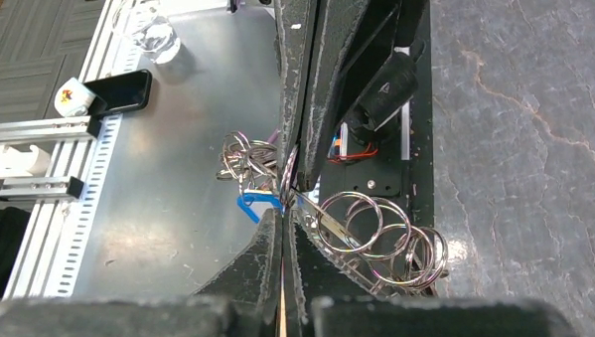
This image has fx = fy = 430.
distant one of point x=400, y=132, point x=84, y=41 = point x=84, y=41
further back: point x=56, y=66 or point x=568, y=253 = point x=56, y=66
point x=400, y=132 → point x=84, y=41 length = 205 centimetres
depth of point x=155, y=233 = 61 centimetres
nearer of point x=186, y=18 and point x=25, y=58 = point x=186, y=18
